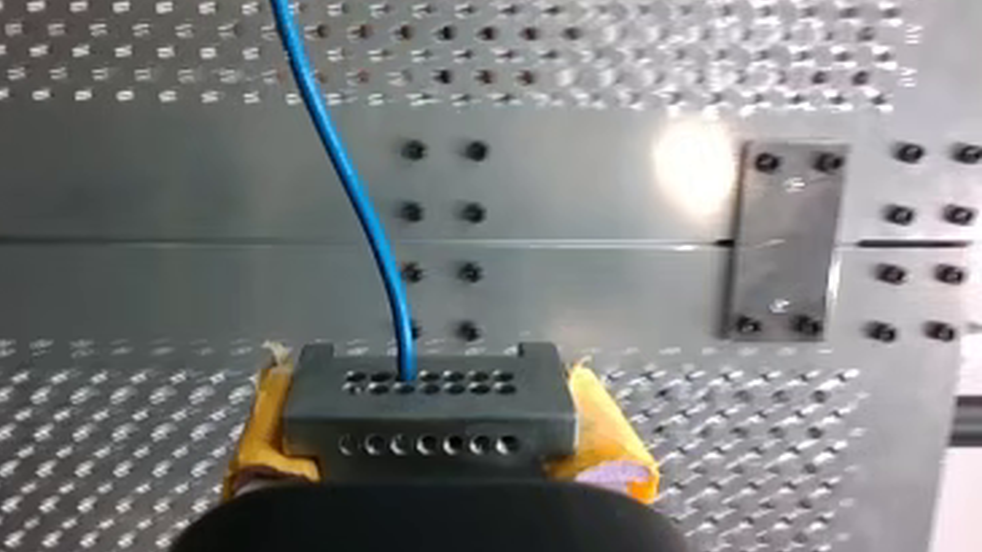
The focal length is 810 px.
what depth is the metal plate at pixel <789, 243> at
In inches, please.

About 15.8 in

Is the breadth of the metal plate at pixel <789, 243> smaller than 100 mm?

Yep

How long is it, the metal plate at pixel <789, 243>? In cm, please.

About 9.7 cm

